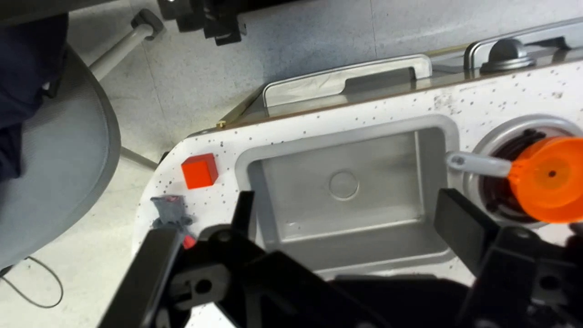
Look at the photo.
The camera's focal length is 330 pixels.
<question>Which is farther out, the red cube located at (199, 171) or the spot at (29, 160)? Tell me briefly.</question>
<answer>the spot at (29, 160)</answer>
<question>Compute the depth of the grey toy located at (171, 211) in camera coordinates. (Unit: centimeters) Tell me briefly.</question>
<answer>Estimated at 38.2cm.</answer>
<question>For this image, is the spot at (334, 130) less than 20cm away from the camera? (yes/no)</question>
<answer>No</answer>
